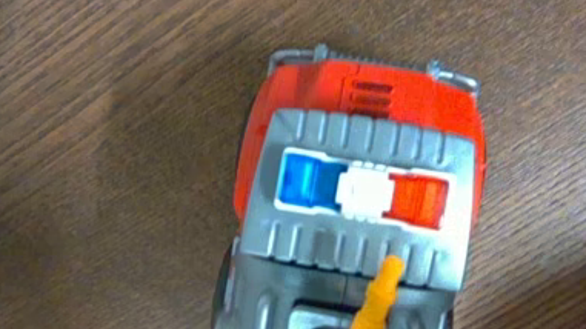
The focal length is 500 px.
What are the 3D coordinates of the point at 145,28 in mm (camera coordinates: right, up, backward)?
(-49, 45, -165)

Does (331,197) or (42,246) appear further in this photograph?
(42,246)

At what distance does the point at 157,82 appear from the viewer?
0.164 meters

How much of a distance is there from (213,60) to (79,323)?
0.327ft

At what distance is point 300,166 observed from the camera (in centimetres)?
8.9

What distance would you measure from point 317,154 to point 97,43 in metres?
0.111

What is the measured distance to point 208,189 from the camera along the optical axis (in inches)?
6.39

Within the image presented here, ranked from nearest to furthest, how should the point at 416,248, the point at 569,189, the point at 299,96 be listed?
1. the point at 416,248
2. the point at 299,96
3. the point at 569,189

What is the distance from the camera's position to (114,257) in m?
0.165

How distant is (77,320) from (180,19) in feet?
0.352

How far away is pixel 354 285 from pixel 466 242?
0.021 metres

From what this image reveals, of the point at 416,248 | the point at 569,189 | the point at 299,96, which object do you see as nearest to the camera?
the point at 416,248

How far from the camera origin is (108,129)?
16.6 cm

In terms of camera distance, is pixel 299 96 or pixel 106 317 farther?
pixel 106 317

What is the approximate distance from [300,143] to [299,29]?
80 millimetres

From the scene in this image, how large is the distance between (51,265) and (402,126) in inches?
5.29

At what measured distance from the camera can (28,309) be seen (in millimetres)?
168

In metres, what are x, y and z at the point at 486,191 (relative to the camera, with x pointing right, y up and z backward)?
(0.059, -0.008, -0.155)

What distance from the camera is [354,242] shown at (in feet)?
0.284

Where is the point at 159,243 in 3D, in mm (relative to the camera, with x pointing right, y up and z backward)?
(-44, -26, -164)

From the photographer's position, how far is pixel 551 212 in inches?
6.02

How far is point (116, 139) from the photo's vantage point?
6.51 inches

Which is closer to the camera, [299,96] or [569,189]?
[299,96]
